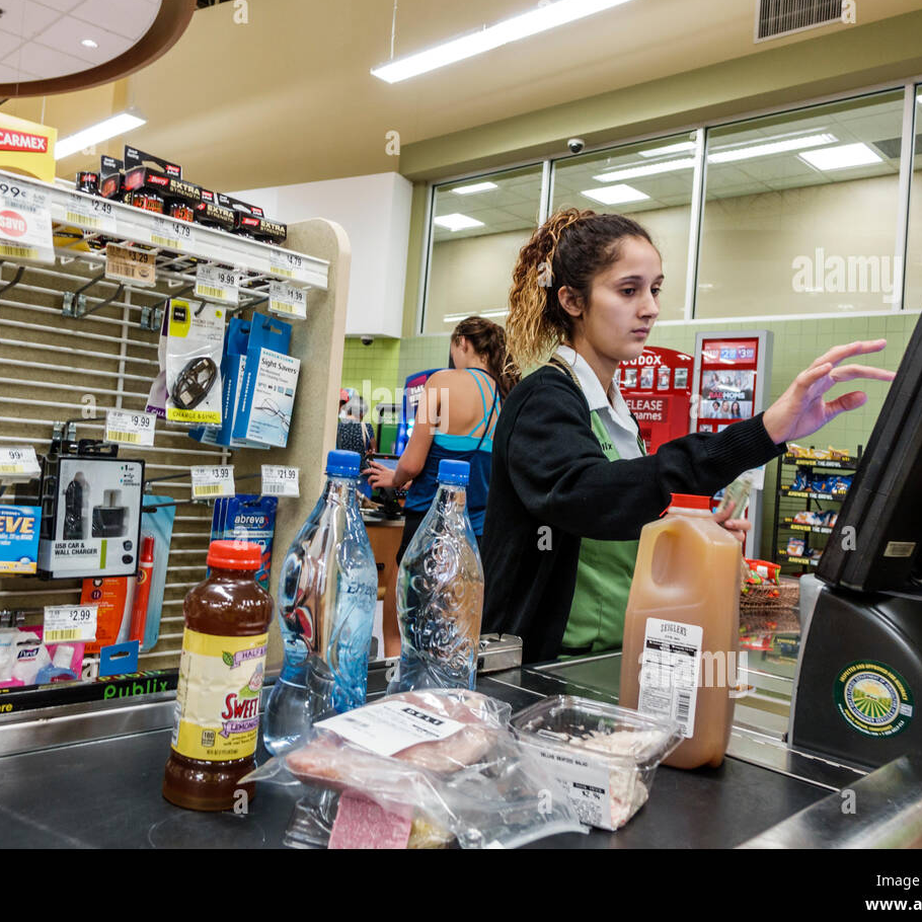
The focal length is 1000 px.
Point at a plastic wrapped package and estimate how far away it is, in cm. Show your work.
Position in the image: (425, 773)
Endpoints: (243, 778), (561, 786)
Size in the image = √((561 − 243)² + (786 − 778)²) = 318 px
Physical size ≈ 22.3 cm
Depth = focal length × physical size ÷ size in the image = 1000 × 22.3 ÷ 318 = 70.1 cm
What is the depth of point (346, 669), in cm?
91.6
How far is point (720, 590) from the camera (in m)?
0.882
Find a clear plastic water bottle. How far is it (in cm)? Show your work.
Position in the image: (323, 613)
Endpoints: (287, 750), (350, 452)
Size in the image = √((350 − 287)² + (750 − 452)²) = 305 px
Physical size ≈ 28.0 cm
Depth = focal length × physical size ÷ size in the image = 1000 × 28.0 ÷ 305 = 91.8 cm
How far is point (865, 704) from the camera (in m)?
0.928
